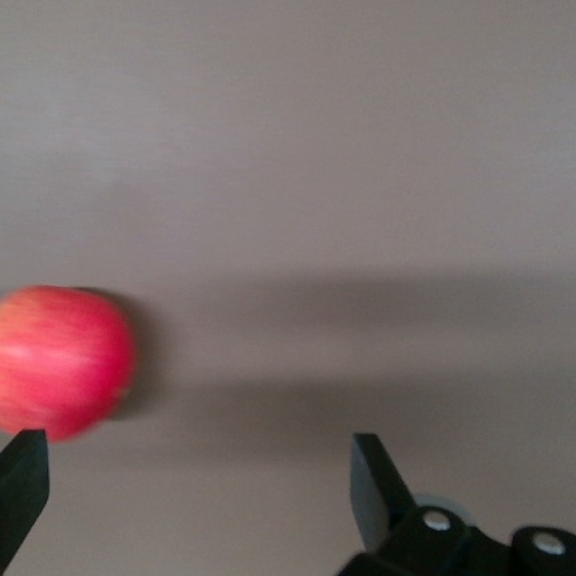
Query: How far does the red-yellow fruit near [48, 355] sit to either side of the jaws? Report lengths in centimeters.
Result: left by 8.0 cm
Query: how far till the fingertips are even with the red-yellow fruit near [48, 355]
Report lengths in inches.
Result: approx. 3.5 in
